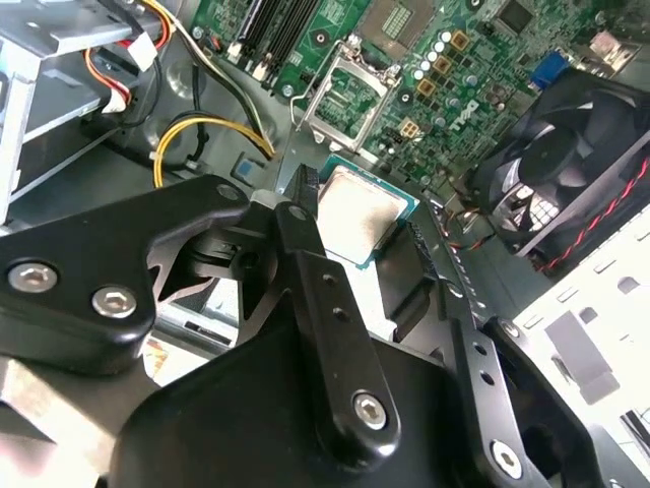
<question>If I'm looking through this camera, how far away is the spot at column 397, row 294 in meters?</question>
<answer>0.135 m</answer>
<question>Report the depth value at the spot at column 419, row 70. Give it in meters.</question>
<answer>0.287 m</answer>
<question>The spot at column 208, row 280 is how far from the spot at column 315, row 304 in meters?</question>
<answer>0.038 m</answer>
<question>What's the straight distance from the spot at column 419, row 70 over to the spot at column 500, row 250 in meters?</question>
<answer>0.139 m</answer>
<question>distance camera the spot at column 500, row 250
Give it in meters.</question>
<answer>0.263 m</answer>
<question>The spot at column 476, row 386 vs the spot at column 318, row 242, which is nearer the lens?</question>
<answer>the spot at column 476, row 386</answer>
